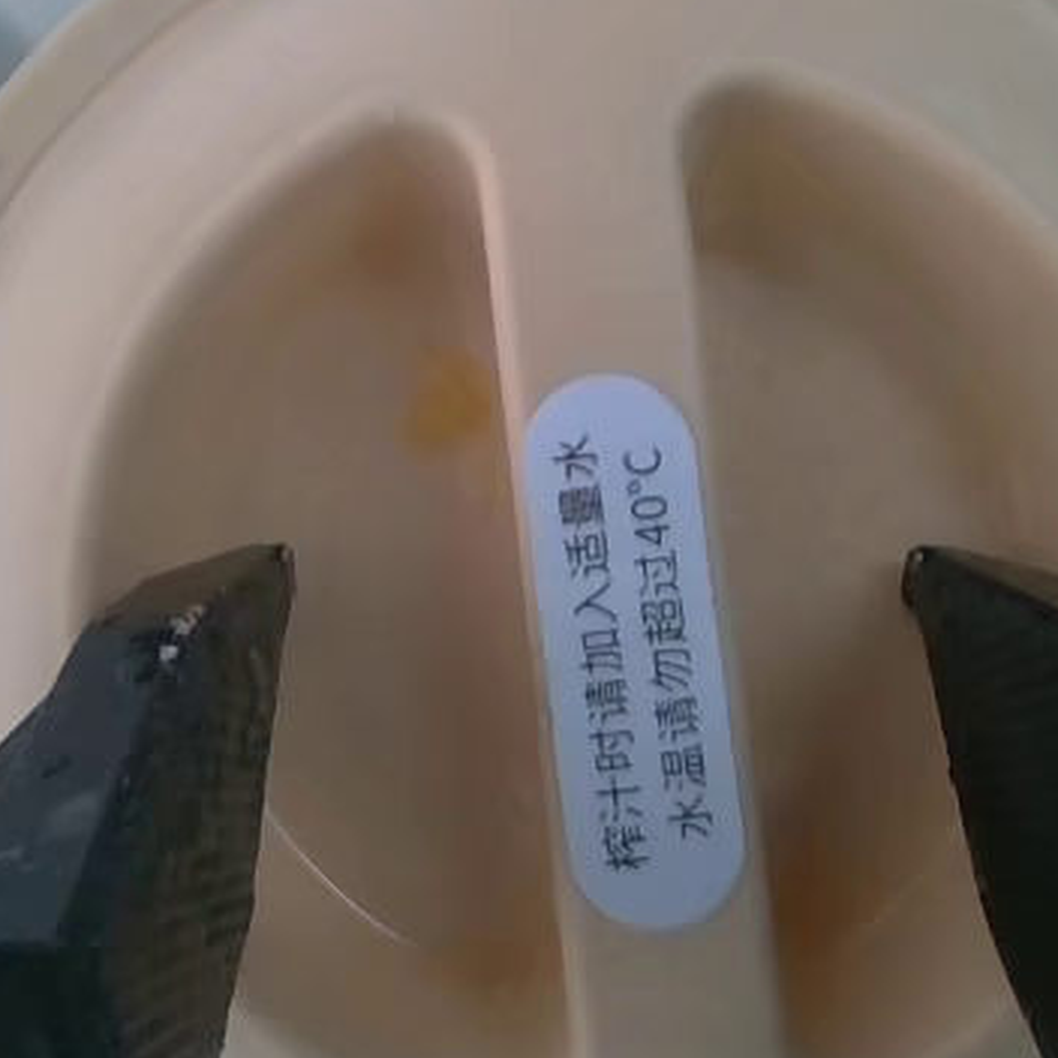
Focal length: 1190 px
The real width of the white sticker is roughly 1.3 cm.
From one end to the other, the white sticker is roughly 4.2 cm.
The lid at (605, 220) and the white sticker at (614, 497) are 2.4 cm apart.
